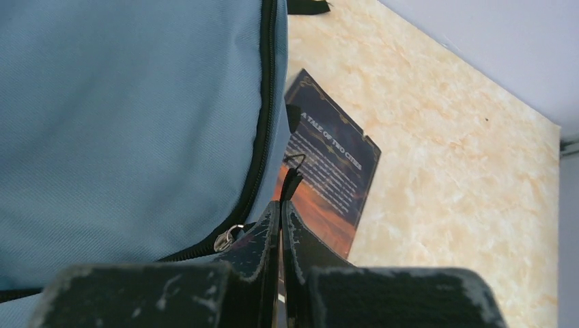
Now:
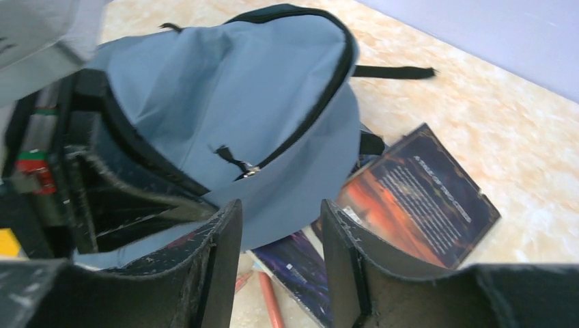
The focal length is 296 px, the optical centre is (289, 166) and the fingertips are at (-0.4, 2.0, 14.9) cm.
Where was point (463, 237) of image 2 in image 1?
[359, 187]
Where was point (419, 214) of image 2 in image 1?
[319, 180]
